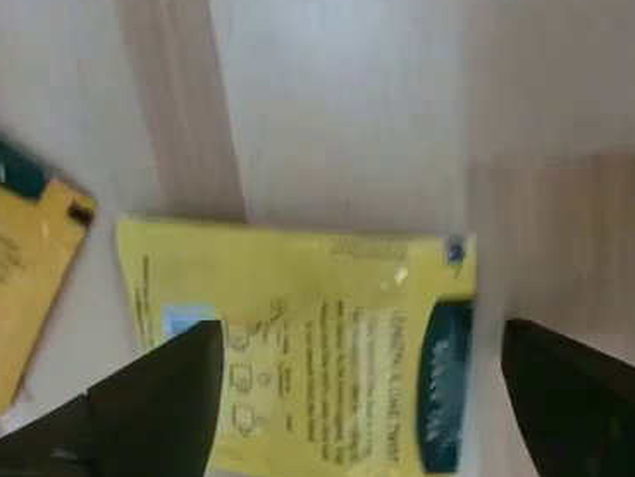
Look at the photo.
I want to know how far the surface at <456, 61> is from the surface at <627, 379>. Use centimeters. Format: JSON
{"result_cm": 5.8}

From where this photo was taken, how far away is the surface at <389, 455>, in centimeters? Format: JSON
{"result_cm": 12.1}

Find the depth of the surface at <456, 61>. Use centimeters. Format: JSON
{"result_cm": 9.7}

